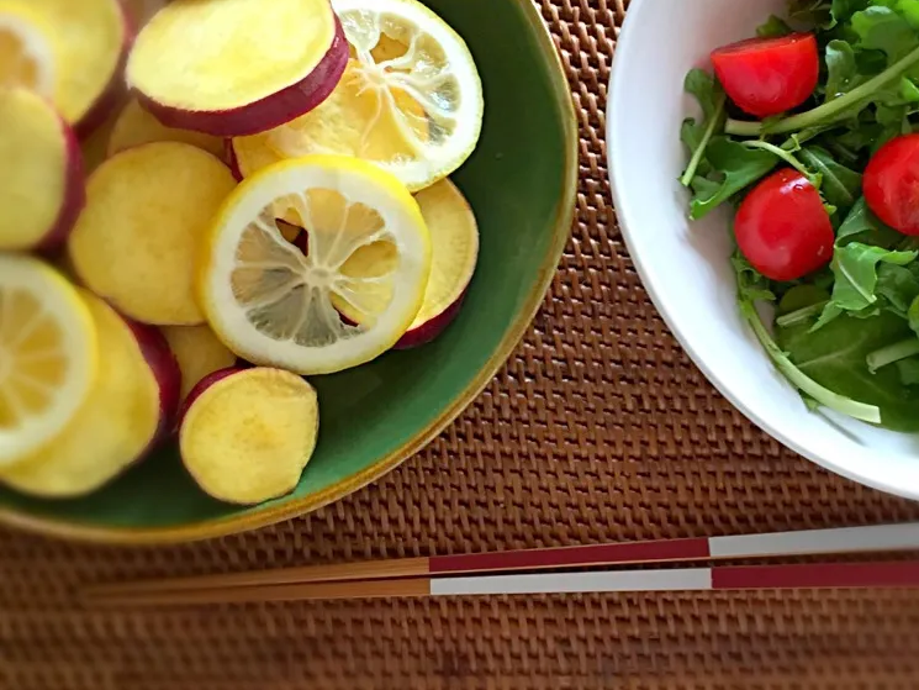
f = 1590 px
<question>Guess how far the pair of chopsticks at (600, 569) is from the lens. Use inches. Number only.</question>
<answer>15.7</answer>
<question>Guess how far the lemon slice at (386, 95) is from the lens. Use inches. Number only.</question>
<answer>14.7</answer>
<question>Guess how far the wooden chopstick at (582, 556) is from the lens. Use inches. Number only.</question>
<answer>15.6</answer>
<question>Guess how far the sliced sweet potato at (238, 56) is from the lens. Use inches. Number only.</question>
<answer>14.2</answer>
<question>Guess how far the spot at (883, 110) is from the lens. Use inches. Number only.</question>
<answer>14.3</answer>
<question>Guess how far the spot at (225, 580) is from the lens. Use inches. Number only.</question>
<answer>15.4</answer>
